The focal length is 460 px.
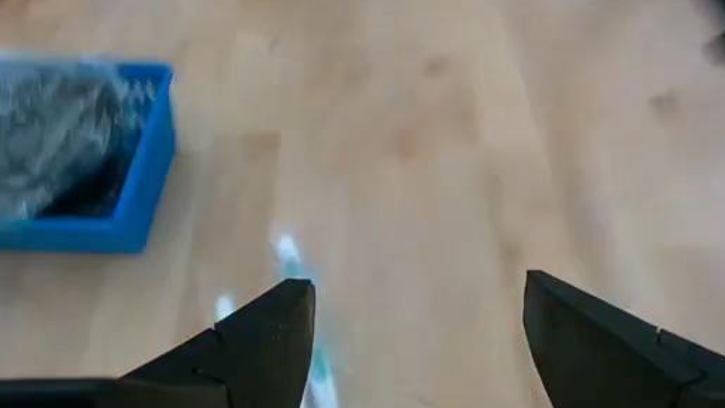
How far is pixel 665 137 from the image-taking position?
33.2 centimetres

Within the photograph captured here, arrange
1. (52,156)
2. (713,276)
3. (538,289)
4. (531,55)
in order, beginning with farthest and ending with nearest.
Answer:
(531,55) > (713,276) > (52,156) > (538,289)

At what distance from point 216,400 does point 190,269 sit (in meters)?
0.233

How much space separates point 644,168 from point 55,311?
0.387 metres

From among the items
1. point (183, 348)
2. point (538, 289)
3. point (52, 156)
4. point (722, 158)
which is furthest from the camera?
point (722, 158)

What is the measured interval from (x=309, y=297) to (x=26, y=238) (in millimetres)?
221

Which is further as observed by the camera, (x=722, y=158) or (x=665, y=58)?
(x=665, y=58)

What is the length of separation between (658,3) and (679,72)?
0.312 feet

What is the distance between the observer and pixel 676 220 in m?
0.294

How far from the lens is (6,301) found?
262mm

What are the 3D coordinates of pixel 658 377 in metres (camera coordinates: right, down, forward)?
(0.040, 0.024, 0.060)

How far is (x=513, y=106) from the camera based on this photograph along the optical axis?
0.347 metres

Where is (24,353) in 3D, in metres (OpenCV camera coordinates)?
(-0.182, 0.081, 0.247)

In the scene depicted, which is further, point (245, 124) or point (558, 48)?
point (558, 48)

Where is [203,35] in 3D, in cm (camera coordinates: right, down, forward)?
(-13.3, -14.1, 38.6)

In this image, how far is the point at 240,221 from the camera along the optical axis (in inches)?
11.47

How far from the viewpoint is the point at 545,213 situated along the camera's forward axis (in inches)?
11.65

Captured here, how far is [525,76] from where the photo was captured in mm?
364

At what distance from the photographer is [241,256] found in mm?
279

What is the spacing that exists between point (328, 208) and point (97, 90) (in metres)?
0.149

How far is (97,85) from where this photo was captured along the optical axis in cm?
26.4

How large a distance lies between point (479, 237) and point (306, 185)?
4.64 inches

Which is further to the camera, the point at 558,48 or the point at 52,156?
the point at 558,48
